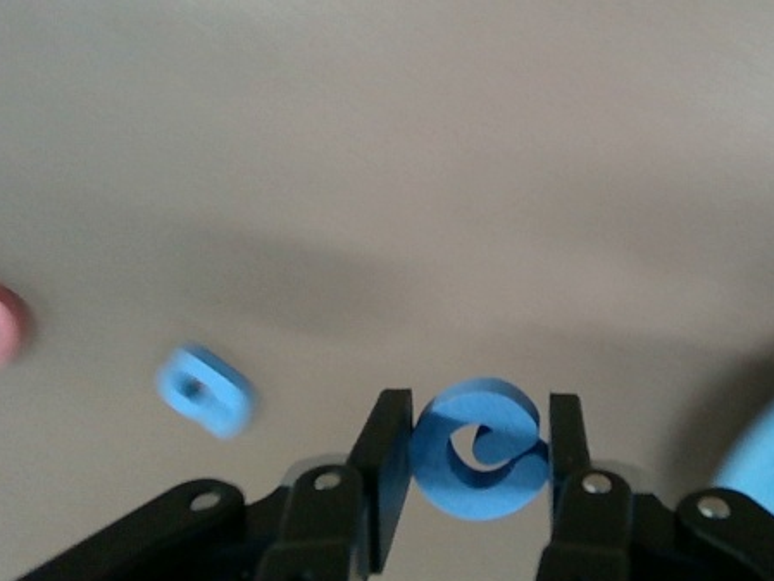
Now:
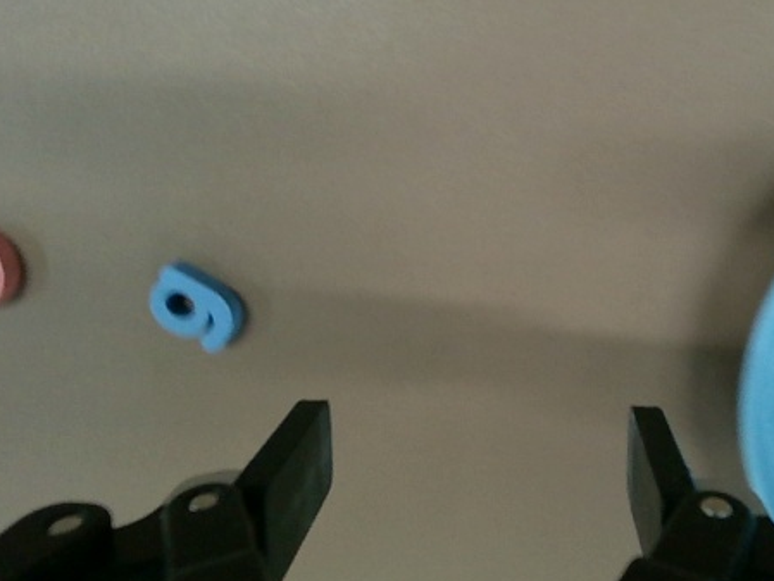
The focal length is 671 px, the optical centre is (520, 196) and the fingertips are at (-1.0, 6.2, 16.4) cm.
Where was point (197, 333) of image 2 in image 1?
[207, 416]
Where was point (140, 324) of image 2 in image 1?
[150, 400]
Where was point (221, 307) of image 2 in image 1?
[236, 397]
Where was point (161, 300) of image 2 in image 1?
[174, 381]
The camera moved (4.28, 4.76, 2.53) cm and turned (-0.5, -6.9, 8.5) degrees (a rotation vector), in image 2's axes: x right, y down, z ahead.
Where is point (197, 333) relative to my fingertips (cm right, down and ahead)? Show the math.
In image 1: (207, 416)
Lens distortion: small
Without the rotation = (207, 416) rotated by (0.5, 6.9, -8.5) degrees = (334, 436)
Parallax in x = 334 - 197 = 137 px
Pixels from centre = 334 - 520 = -186 px
Depth = (focal length × move right - pixels from centre × move ahead) / parallax = (671 × 4.28 - (-186) × 2.53) / 137 = (2871.88 - (-470.58)) / 137 = 3342.46 / 137 = 24.4 cm
Right of the camera ≈ -11.9 cm
Down from the camera ≈ 5.0 cm
From the fingertips = (right, down, depth) - fingertips = (-11.9, 5.0, 24.4) - (-1.0, 6.2, 16.4) = (-10.9, -1.2, 8.0) cm
Between the fingers? no
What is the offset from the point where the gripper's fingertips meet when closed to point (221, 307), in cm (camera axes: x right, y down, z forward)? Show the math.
In image 1: (236, 397)
Lens distortion: small
Without the rotation = (236, 397) rotated by (0.5, 6.9, -8.5) degrees = (358, 415)
Parallax in x = 358 - 221 = 137 px
Pixels from centre = 358 - 520 = -162 px
Depth = (focal length × move right - pixels from centre × move ahead) / parallax = (671 × 4.28 - (-162) × 2.53) / 137 = (2871.88 - (-409.86)) / 137 = 3281.74 / 137 = 24.0 cm
Right of the camera ≈ -10.8 cm
Down from the camera ≈ 4.0 cm
From the fingertips = (right, down, depth) - fingertips = (-10.8, 4.0, 24.0) - (-1.0, 6.2, 16.4) = (-9.8, -2.2, 7.6) cm
Between the fingers? no
